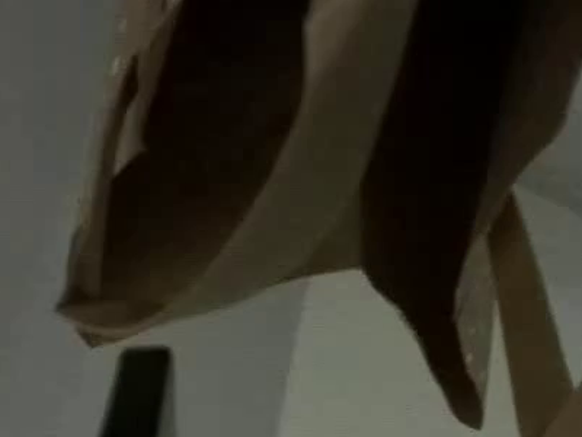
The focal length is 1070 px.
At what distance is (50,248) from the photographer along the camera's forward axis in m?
0.534

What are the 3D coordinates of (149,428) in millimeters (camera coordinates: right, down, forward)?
(-17, 26, 130)

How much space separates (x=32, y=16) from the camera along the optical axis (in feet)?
1.909

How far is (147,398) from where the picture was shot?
13.9cm

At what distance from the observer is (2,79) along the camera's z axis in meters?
0.557

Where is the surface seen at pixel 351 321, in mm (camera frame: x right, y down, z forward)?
(34, 59, 605)

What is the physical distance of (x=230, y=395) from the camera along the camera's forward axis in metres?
0.540

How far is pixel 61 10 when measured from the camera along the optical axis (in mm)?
594

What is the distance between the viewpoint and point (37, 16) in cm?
58.3

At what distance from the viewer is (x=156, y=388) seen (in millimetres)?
142

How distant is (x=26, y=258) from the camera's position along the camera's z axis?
1.719ft
